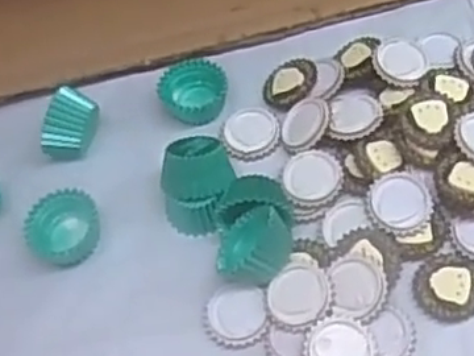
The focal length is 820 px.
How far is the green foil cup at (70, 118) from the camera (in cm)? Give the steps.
Endpoints: (79, 92), (54, 159)
Actual size: about 3.4 cm
Apparent size = sqrt((79 - 54)^2 + (159 - 92)^2) = 72 px
Distance = focal length * actual size / apparent size = 820 * 3.4 / 72 = 38.7 cm
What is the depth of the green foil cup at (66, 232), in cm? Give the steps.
Endpoints: (63, 189), (63, 266)
Actual size: about 3.4 cm
Apparent size = 266 - 189 = 77 px
Distance = focal length * actual size / apparent size = 820 * 3.4 / 77 = 36.2 cm
